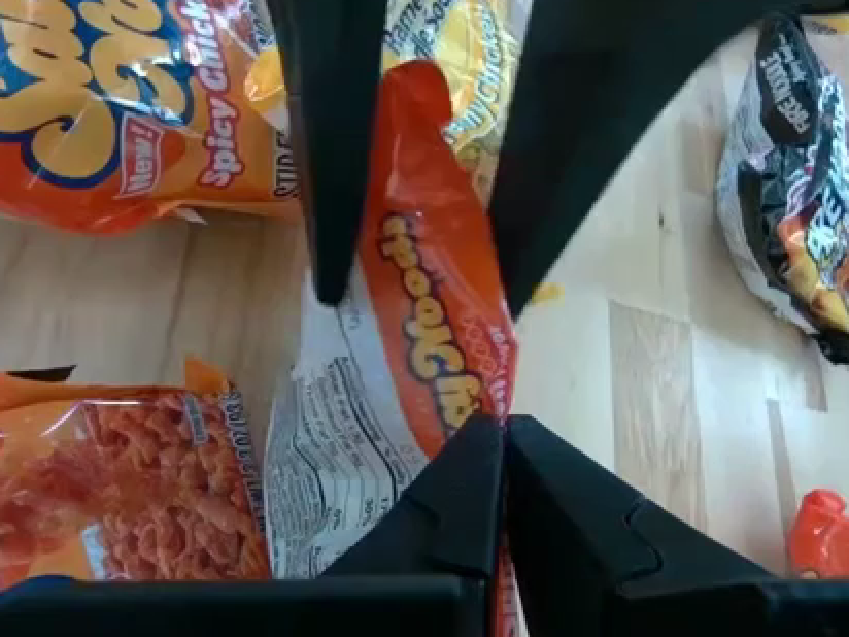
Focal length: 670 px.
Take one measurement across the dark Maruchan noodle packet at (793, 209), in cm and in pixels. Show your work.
Real span ~ 13.0 cm
Opposite edges: (785, 318), (807, 46)
Span in the image = sqrt((807 - 785)**2 + (318 - 46)**2) = 273 px
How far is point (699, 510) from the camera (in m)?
0.264
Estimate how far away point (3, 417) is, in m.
0.131
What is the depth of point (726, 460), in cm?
27.9
